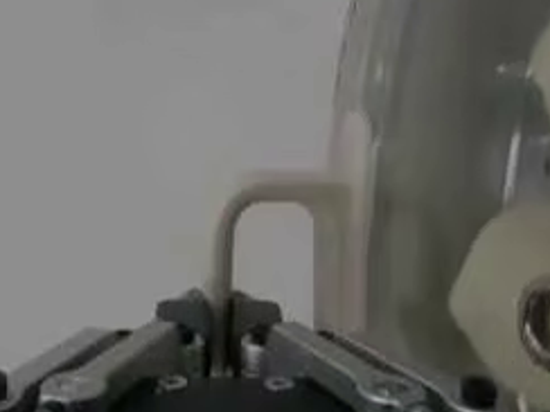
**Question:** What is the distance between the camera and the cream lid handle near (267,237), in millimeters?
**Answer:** Around 537 millimeters.

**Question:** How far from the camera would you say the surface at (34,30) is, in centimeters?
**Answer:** Estimated at 49.5 centimeters.

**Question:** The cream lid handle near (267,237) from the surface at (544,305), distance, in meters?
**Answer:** Somewhere around 0.285 meters.

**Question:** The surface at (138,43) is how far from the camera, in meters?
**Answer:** Its depth is about 0.510 meters.

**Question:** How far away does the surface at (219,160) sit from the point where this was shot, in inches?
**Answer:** 20.7 inches or so.

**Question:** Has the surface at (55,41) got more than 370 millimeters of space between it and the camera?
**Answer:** yes

